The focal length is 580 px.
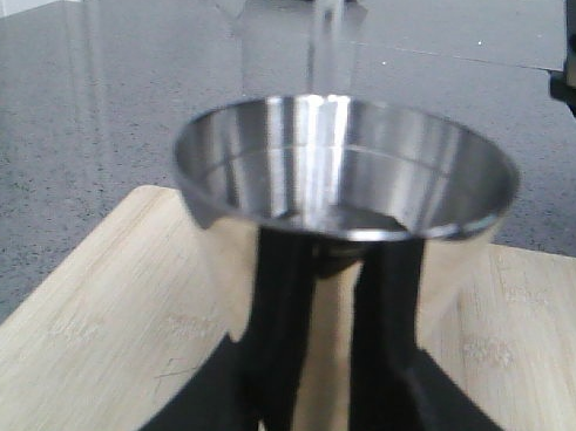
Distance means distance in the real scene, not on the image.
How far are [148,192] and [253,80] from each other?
27.3 centimetres

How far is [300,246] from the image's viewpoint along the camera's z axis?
6.4 cm

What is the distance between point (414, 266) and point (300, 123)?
48 mm

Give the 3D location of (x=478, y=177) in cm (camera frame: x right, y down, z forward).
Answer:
(3.1, -0.6, 9.2)

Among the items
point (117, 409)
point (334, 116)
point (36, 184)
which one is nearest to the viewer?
point (334, 116)

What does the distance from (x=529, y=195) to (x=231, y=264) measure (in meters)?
0.38

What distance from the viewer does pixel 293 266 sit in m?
0.07

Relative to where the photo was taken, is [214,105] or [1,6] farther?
[1,6]

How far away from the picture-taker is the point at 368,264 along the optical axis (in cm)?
6.5

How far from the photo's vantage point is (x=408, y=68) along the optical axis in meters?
0.66

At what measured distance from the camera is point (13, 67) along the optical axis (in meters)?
0.54

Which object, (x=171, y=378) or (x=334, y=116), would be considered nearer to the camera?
(x=334, y=116)

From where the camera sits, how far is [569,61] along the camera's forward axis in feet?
0.41

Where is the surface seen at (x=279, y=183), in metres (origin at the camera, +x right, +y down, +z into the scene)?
(-0.002, -0.006, 0.109)

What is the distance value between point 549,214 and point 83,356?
301mm

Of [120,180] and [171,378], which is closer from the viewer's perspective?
[171,378]

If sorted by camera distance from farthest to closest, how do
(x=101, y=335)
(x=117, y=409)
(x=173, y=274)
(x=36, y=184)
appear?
(x=36, y=184) > (x=173, y=274) > (x=101, y=335) > (x=117, y=409)

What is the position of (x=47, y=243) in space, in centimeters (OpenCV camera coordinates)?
(-12.6, 1.4, 31.5)

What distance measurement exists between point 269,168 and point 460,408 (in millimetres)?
52

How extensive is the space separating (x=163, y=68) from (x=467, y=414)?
0.54 metres

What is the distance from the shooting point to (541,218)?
1.235ft

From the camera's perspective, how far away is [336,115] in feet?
0.35

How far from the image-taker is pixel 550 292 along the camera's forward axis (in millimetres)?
277
